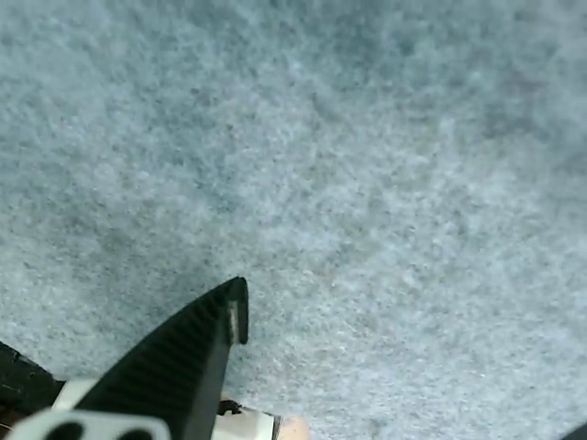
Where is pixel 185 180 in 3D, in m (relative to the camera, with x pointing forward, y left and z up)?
(0.131, 0.032, 0.012)

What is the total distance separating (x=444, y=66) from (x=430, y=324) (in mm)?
94

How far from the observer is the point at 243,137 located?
0.396 feet

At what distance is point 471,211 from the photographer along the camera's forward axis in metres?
0.127

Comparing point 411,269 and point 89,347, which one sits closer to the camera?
point 411,269

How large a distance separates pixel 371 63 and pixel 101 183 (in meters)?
0.091

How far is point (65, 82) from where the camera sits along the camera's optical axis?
0.116 meters

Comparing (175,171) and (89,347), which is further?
(89,347)

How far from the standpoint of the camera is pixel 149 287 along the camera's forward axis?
160 mm

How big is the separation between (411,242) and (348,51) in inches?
2.52

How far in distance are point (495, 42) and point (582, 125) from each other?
0.034 m

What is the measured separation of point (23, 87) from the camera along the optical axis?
11.8 cm

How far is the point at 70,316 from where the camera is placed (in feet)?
0.566

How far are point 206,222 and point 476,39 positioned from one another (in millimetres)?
94

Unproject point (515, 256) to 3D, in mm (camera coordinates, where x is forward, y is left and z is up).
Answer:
(136, -74, -13)

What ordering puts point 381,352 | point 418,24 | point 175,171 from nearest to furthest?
point 418,24 → point 175,171 → point 381,352

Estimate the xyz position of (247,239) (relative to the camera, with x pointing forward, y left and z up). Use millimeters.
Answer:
(142, 14, -8)

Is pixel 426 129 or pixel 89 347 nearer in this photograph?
pixel 426 129

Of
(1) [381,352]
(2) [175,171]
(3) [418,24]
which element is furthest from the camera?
(1) [381,352]

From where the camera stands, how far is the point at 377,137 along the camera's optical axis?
4.59 inches

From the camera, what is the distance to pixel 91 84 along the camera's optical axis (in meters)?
0.116

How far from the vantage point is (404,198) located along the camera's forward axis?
0.417 ft

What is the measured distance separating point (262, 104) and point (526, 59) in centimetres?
6.7
